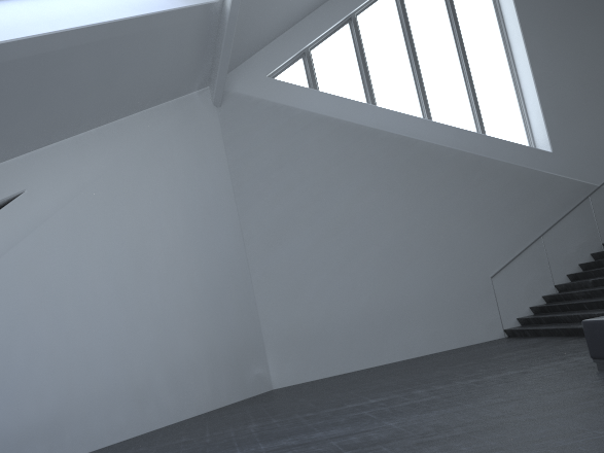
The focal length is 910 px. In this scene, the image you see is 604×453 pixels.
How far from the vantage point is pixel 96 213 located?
13533mm

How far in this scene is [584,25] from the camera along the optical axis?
21.8 meters

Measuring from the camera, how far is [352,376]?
16836 millimetres

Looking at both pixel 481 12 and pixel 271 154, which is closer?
pixel 271 154

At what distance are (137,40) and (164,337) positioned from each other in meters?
4.69

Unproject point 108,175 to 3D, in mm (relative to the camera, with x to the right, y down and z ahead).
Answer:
(-3018, -793, 14040)

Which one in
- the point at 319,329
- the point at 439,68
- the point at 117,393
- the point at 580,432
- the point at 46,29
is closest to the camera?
the point at 580,432

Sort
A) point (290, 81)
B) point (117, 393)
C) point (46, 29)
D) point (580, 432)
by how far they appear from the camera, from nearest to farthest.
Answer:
point (580, 432) → point (46, 29) → point (117, 393) → point (290, 81)

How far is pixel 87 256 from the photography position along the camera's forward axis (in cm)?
1312

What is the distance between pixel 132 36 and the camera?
13768mm

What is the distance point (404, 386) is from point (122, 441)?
4.04 metres

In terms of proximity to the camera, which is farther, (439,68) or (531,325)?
(439,68)

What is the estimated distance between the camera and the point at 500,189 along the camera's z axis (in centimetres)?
2007

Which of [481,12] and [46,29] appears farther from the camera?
[481,12]

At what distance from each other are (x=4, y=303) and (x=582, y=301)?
35.7ft

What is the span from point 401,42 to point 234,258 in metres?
6.78

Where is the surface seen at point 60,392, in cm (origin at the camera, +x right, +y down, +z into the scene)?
(-320, 220, 1195)

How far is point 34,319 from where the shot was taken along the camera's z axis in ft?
38.7

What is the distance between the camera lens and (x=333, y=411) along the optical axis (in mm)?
11510

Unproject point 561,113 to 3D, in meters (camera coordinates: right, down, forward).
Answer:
(5.82, -2.55, 21.06)

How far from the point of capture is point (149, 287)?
14.4 meters

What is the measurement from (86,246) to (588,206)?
12238 mm

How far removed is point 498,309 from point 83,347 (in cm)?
993
